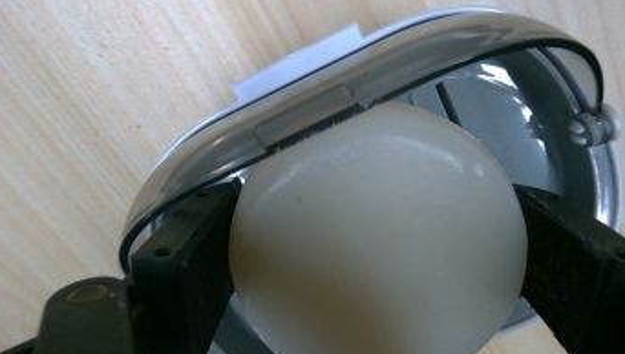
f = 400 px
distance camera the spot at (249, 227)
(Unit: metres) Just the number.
0.081
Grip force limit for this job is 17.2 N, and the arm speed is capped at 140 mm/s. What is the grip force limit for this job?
17.2 N
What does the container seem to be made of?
It seems to be made of shiny grey plastic.
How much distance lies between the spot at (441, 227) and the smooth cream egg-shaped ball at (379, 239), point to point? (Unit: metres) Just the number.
0.013
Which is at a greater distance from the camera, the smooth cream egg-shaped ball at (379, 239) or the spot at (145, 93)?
spot at (145, 93)
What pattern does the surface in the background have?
light wood grain streaks
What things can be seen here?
a pale rounded object, a grey container with a handle, black gripper fingers, a light surface
